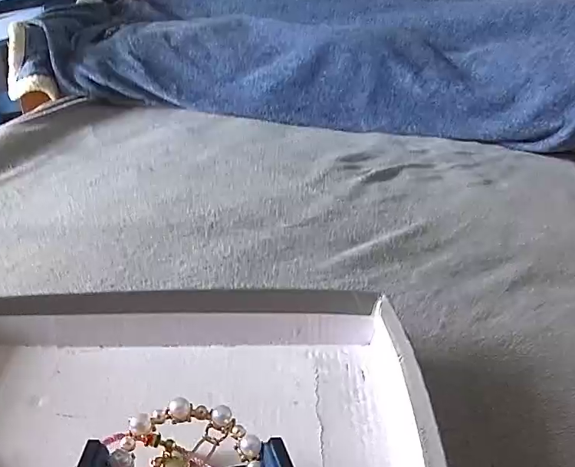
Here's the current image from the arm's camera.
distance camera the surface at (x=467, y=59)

around 79.4cm

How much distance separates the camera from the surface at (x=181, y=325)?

around 24.9cm

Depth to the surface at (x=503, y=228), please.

around 42.8cm

